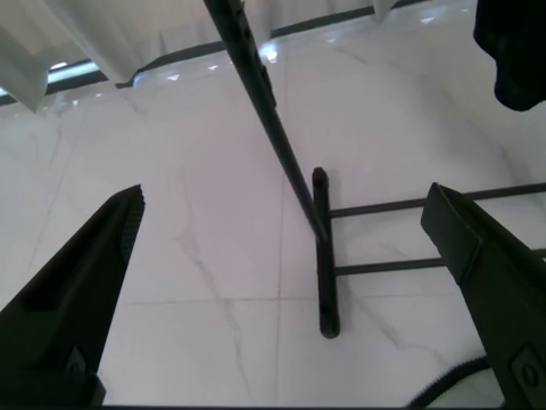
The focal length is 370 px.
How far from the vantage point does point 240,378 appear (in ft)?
2.548

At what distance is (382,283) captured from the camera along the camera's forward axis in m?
0.798

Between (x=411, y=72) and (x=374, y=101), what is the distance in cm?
13.6

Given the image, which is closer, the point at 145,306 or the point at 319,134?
the point at 145,306

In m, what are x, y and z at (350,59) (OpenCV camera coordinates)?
(0.235, -0.441, 1.140)

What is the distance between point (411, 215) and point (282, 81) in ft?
1.954

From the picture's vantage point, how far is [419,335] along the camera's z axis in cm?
73.1

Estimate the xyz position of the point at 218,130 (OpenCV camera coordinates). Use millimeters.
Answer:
(-168, -231, 1148)

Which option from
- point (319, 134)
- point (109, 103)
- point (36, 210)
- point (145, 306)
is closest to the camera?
point (145, 306)

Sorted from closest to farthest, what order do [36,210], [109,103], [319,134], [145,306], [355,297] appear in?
[355,297] < [145,306] < [319,134] < [36,210] < [109,103]

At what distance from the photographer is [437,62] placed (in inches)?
41.16

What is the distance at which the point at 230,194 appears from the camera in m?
1.020

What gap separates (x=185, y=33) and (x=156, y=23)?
105 millimetres

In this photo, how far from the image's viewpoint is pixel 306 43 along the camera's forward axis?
4.027 ft

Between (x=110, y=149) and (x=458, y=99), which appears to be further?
(x=110, y=149)

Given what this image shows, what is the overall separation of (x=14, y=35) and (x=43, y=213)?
66.1 cm

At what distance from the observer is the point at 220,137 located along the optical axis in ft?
3.723

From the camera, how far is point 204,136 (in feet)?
3.791

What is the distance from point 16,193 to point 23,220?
0.143m

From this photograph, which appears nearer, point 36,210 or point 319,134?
point 319,134

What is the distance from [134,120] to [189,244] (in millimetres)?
570

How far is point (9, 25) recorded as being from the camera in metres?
1.238

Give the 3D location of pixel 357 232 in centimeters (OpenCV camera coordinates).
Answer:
(19.4, 6.4, 86.8)
